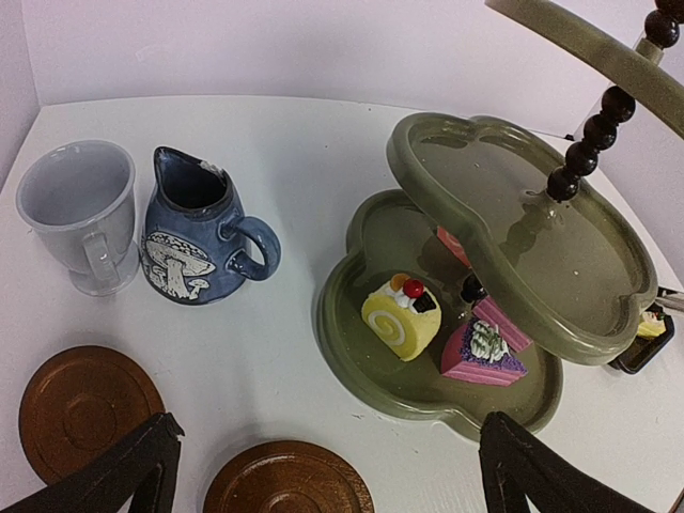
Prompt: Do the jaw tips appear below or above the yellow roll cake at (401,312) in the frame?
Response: Below

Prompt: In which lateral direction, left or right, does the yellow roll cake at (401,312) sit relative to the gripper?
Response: Right

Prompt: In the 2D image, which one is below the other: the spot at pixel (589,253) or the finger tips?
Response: The finger tips

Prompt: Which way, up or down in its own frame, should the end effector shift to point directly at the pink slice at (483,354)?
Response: Down

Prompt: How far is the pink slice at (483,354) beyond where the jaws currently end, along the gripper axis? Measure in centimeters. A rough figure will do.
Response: 14 cm

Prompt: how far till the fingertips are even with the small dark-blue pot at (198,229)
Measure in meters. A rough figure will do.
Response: 0.15 m

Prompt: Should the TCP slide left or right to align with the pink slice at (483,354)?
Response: Right

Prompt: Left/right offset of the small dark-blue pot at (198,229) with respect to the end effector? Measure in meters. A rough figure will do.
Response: Left 0.09 m

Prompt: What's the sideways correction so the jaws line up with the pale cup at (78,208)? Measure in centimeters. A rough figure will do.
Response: Left 20 cm

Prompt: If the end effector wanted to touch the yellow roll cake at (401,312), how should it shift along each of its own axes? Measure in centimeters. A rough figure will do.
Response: Right 5 cm; down 6 cm; forward 15 cm

